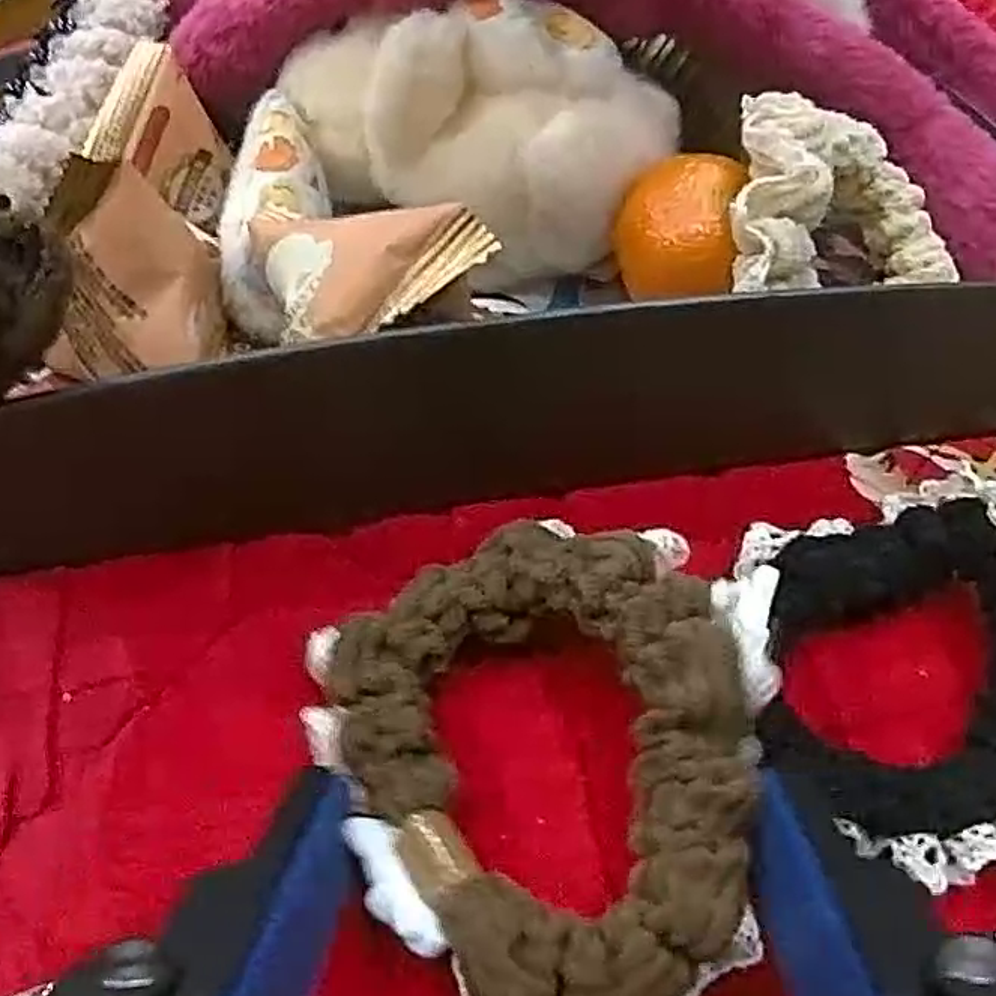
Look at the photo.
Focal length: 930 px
Give the depth of the brown scrunchie located at (541,971) relative to the camera. I need it in inches.
=> 3.9
Ignore everything else; how wide is the brown scrunchie located at (541,971)? I need it in inches.
=> 1.8
Camera-to-tangerine located at (673,245) range? I need it in inches.
=> 6.5
